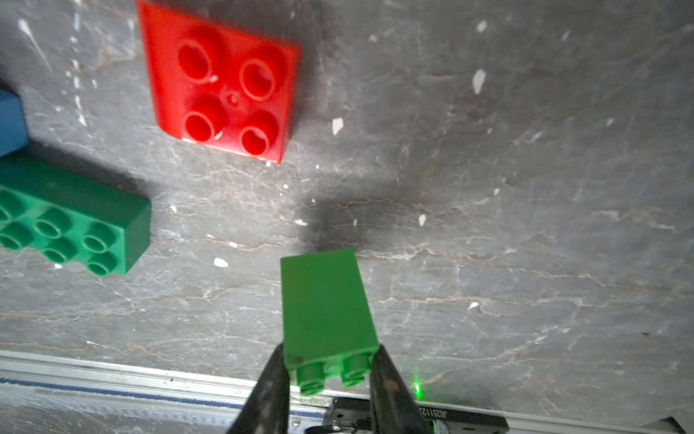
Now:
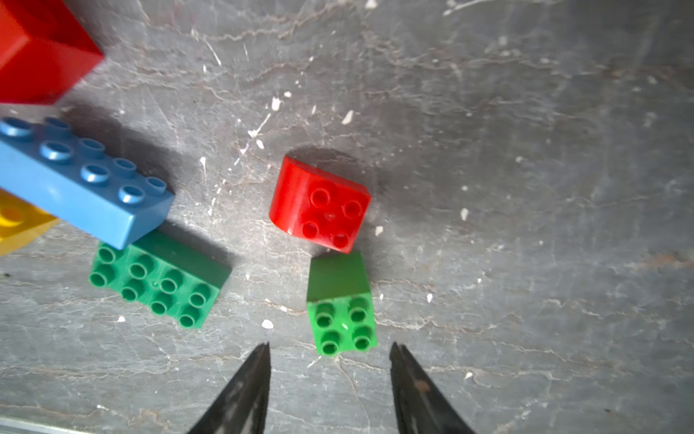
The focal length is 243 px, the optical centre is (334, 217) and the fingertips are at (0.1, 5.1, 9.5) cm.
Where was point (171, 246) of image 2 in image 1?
[48, 175]
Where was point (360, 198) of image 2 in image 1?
[267, 54]
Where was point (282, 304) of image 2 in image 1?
[230, 239]
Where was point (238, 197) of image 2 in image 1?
[109, 90]
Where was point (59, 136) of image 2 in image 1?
out of view
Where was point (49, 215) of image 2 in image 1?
out of view
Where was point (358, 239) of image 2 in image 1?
[307, 142]
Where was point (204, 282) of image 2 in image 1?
[100, 221]
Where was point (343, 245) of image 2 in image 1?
[261, 149]
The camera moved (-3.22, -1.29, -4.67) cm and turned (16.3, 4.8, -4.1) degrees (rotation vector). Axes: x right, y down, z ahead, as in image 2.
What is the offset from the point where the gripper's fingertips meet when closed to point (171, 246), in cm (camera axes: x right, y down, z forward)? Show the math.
Same point in image 1: (48, 175)
Lens distortion: small
Without the rotation = (48, 175) rotated by (-16.3, -4.8, 4.1) degrees = (3, 221)
Disparity in x = 3 - 171 = -168 px
Pixels from centre = 3 - 334 = -331 px
Depth = (focal length × move right - pixels from centre × move ahead) / disparity = (243 × (-3.22) - (-331) × (-4.67)) / (-168) = (-782.46 - 1545.77) / (-168) = -2328.23 / (-168) = 13.9 cm
Right of the camera ≈ -9.3 cm
Down from the camera ≈ 1.5 cm
From the fingertips = (right, down, depth) - fingertips = (-9.3, 1.5, 13.9) - (0.1, 5.1, 9.5) = (-9.4, -3.6, 4.4) cm
Would closing now pinch that exact spot? no
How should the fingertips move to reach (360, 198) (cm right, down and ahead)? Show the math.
Same point in image 1: (267, 54)
Lens distortion: small
Without the rotation = (267, 54) rotated by (-16.3, -4.8, 4.1) degrees = (263, 133)
Disparity in x = 263 - 360 = -97 px
Pixels from centre = 263 - 334 = -71 px
Depth = (focal length × move right - pixels from centre × move ahead) / disparity = (243 × (-3.22) - (-71) × (-4.67)) / (-97) = (-782.46 - 331.57) / (-97) = -1114.03 / (-97) = 11.5 cm
Right of the camera = (x - centre x) × depth / focal length = (360 - 334) × 11.5 / 243 = 1.2 cm
Down from the camera = (y - centre y) × depth / focal length = (198 - 217) × 11.5 / 243 = -0.9 cm
From the fingertips = (right, down, depth) - fingertips = (1.2, -0.9, 11.5) - (0.1, 5.1, 9.5) = (1.1, -6.0, 2.0) cm
Would closing now pinch that exact spot? no
